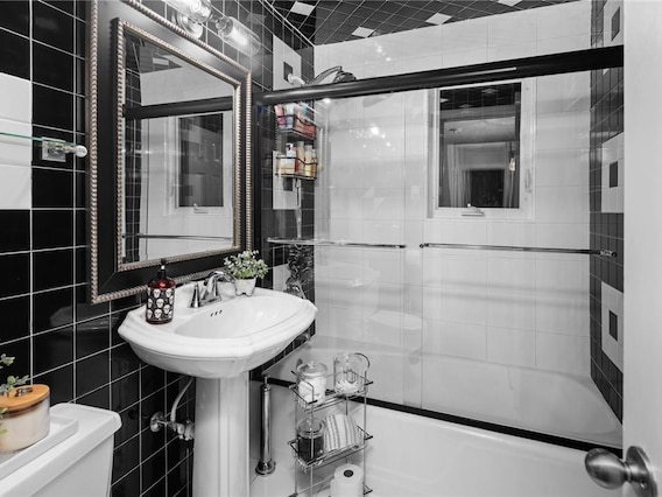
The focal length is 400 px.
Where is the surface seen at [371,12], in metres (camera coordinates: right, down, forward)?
(0.23, -1.37, 2.34)

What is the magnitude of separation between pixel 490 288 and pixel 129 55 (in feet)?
6.82

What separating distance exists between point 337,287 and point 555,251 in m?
1.20

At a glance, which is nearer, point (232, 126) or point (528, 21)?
point (232, 126)

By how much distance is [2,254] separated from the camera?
0.99 meters

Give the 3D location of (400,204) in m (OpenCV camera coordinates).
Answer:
(0.40, -0.25, 2.35)

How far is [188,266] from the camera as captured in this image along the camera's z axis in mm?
1647

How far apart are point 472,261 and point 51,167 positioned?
2064 millimetres

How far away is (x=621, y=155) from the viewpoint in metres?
1.78

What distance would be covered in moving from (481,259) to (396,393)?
0.91m

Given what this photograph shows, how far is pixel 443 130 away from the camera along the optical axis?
2387 millimetres

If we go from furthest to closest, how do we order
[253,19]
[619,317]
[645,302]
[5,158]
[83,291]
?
[253,19]
[619,317]
[83,291]
[5,158]
[645,302]

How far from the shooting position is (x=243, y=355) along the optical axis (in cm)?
113

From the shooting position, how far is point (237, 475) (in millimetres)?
1448

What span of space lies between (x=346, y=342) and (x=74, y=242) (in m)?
1.60

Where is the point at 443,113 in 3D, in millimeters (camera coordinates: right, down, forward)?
(661, -790, 2365)

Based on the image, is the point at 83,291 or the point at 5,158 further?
the point at 83,291

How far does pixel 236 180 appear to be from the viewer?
1932mm

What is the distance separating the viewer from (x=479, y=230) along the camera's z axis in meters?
2.37

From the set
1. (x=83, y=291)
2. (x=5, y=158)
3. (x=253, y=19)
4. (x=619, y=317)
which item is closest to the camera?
(x=5, y=158)

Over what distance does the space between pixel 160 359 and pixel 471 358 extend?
1793 millimetres

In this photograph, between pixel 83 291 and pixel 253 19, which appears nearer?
pixel 83 291

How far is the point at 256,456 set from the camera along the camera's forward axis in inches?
82.2
